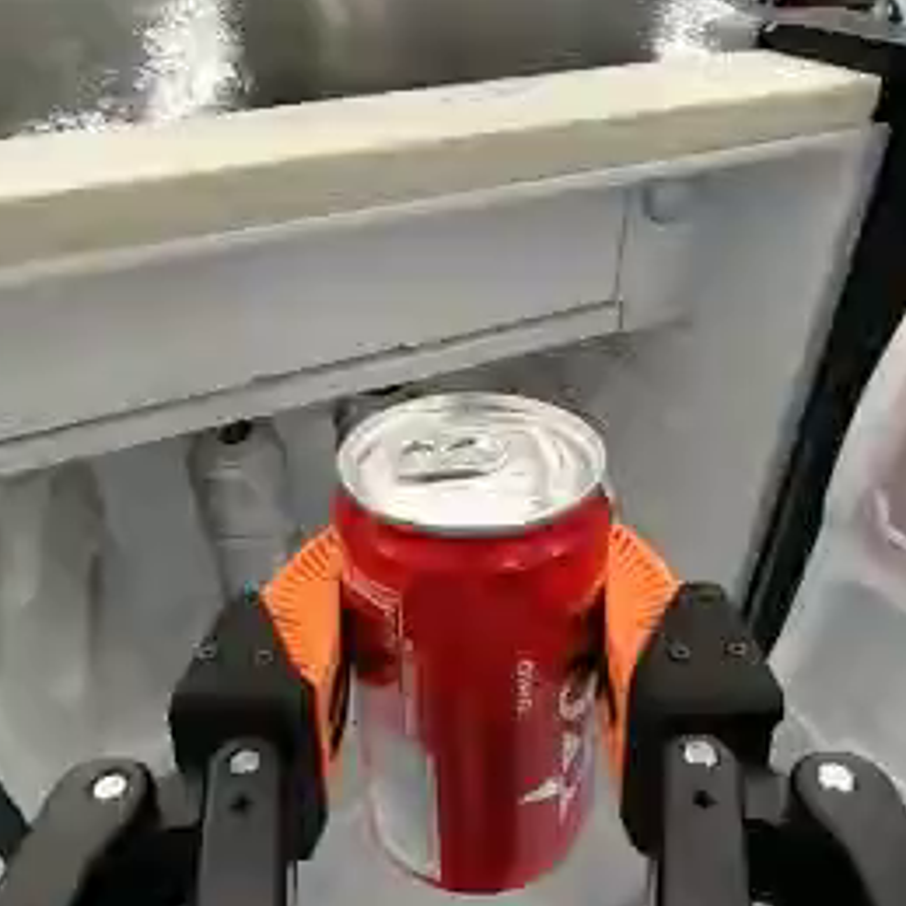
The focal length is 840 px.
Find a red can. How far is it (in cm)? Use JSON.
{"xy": [477, 508], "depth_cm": 15.0}
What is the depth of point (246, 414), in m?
0.419
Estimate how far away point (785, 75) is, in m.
0.337
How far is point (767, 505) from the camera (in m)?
0.487
